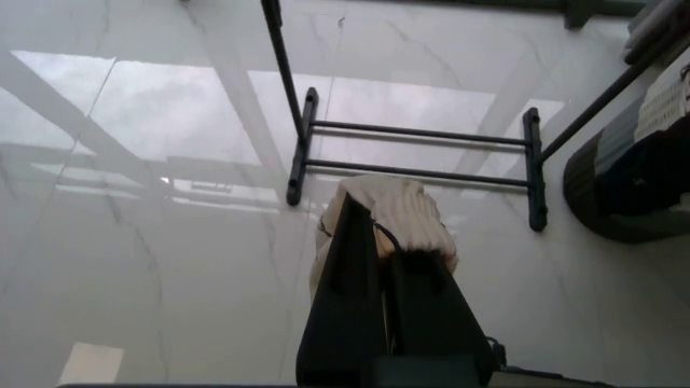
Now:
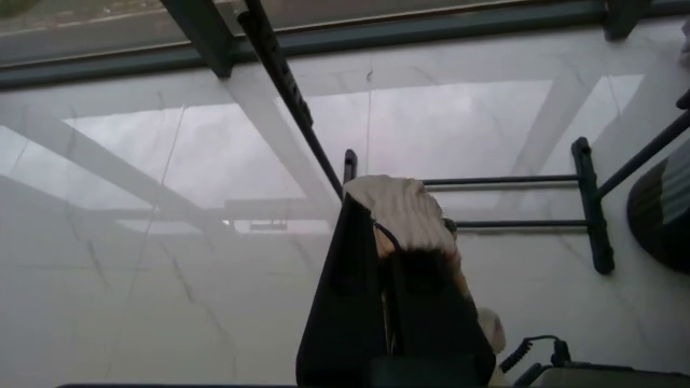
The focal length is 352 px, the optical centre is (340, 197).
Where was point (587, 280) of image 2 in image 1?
[521, 237]
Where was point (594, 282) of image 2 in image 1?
[527, 238]
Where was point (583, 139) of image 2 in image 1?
[534, 109]
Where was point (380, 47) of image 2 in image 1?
out of view
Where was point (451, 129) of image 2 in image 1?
[415, 84]
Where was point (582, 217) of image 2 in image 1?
[524, 178]
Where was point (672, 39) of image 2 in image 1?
[618, 36]
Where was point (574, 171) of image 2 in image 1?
[522, 137]
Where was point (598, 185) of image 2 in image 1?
[542, 151]
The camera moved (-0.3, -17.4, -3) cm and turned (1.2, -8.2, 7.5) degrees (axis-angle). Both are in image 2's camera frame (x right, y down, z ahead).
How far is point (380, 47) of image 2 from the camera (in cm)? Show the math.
In image 1: out of view, so can't triangulate
Estimated depth ≈ 138.8 cm
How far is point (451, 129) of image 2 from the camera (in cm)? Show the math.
In image 1: (415, 84)
Lens distortion: small
Corrected for the turn = (415, 84) rotated by (-1.2, 8.2, -7.5) degrees = (453, 75)
Parallax in y = 75 - 129 = -54 px
Pixels from centre = 75 - 197 = -122 px
Depth = (focal length × move down - pixels from centre × move ahead) / parallax = (352 × (-17.4) - (-122) × (-3)) / (-54) = (-6124.8 - 366) / (-54) = -6490.8 / (-54) = 120.2 cm
